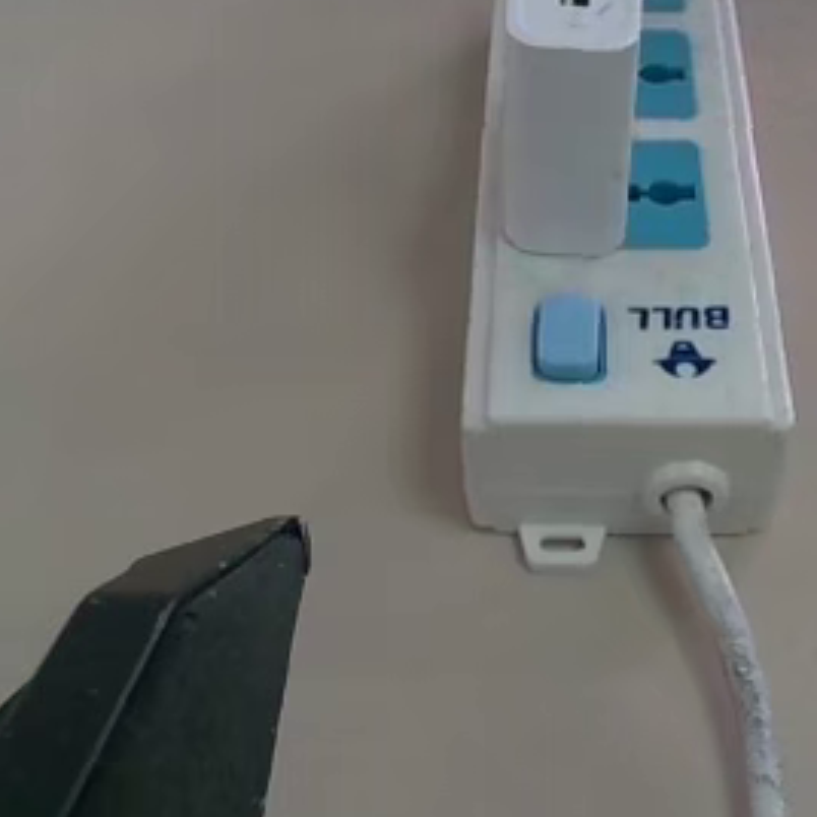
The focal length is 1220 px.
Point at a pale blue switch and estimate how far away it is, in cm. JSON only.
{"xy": [571, 330], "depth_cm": 20.8}
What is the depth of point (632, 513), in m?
0.218
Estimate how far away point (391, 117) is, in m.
0.305
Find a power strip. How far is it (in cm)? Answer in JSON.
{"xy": [626, 385], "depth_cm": 20.4}
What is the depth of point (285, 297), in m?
0.267
